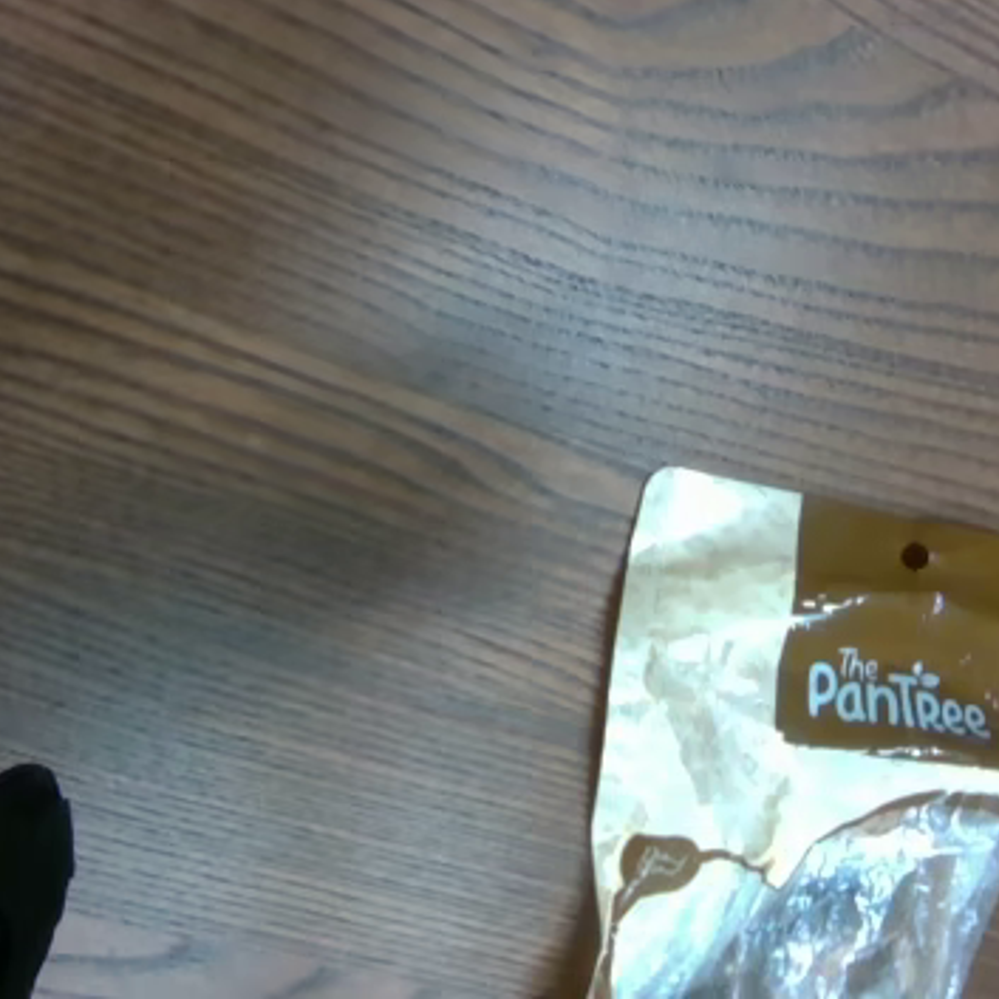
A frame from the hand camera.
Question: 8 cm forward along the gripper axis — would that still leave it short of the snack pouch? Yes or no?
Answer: yes

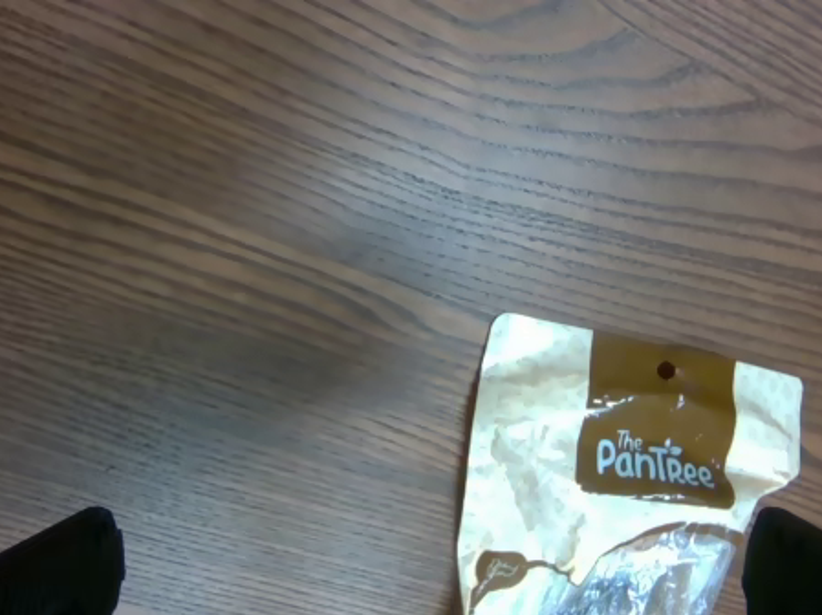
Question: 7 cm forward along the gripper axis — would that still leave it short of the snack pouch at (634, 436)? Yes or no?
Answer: yes

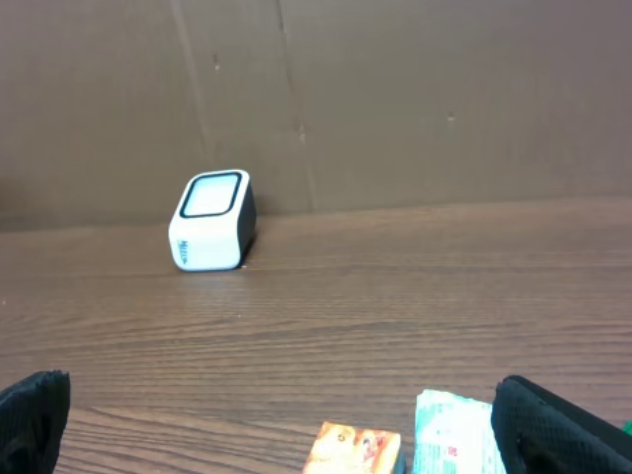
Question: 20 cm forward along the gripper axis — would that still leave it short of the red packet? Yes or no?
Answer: no

